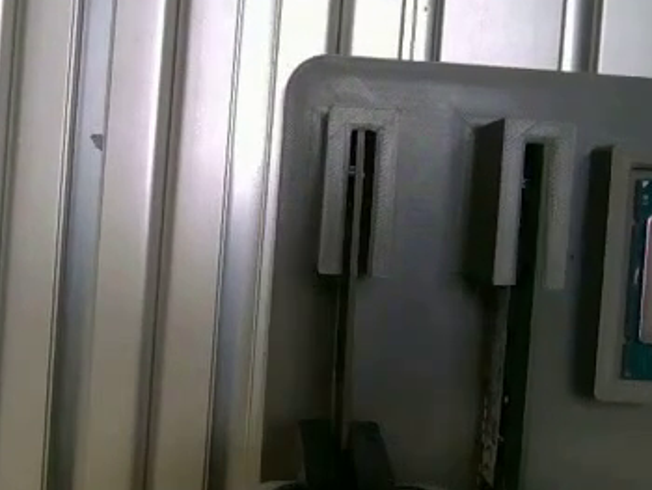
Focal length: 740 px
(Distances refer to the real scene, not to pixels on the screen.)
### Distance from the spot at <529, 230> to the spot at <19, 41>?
Around 12.8 cm.

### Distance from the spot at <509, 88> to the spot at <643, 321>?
Around 6.1 cm.

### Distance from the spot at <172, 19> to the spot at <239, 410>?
Around 9.8 cm.

